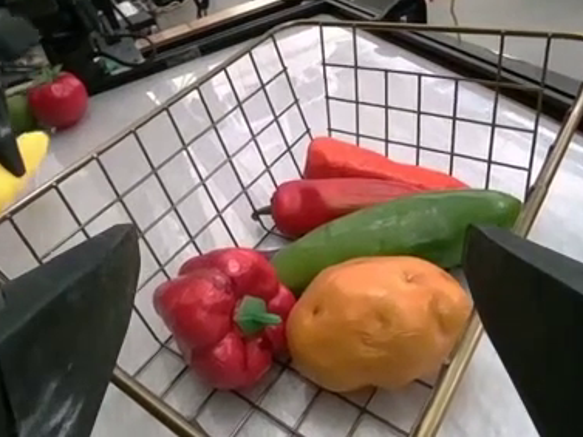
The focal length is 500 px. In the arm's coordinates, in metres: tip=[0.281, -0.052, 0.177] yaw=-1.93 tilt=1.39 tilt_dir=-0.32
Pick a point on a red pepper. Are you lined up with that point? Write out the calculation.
Red pepper: at (226, 314)
Spot straight below the gripper: below the picture
Offset right in the picture ≈ -0.053 m
Offset up in the picture ≈ 0.098 m
Picture right, in the arm's axes = (cos(yaw), sin(yaw)) = (cos(-1.93), sin(-1.93)) = (-0.352, -0.936)
Picture up, in the arm's axes = (-sin(yaw), cos(yaw)) = (0.936, -0.352)
Move = offset right × picture right + offset up × picture up = -0.053 × (-0.352, -0.936) + 0.098 × (0.936, -0.352) = (0.110, 0.015) m
Target = tip + move = (0.281, -0.052) + (0.110, 0.015) = (0.391, -0.037) m
Length of the move = √(0.110² + 0.015²) = 0.111 m
Lined up (within 0.02 m)? 0.111 ≥ 0.02, so no
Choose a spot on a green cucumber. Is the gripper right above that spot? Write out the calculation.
Green cucumber: at (404, 229)
Spot straight below the gripper: below the picture
Offset right in the picture ≈ 0.051 m
Offset up in the picture ≈ 0.148 m
Picture right, in the arm's axes = (cos(yaw), sin(yaw)) = (cos(-1.93), sin(-1.93)) = (-0.352, -0.936)
Picture up, in the arm's axes = (-sin(yaw), cos(yaw)) = (0.936, -0.352)
Move = offset right × picture right + offset up × picture up = 0.051 × (-0.352, -0.936) + 0.148 × (0.936, -0.352) = (0.121, -0.100) m
Target = tip + move = (0.281, -0.052) + (0.121, -0.100) = (0.402, -0.152) m
Length of the move = √(0.121² + (-0.100)²) = 0.157 m
Lined up (within 0.02 m)? 0.157 ≥ 0.02, so no
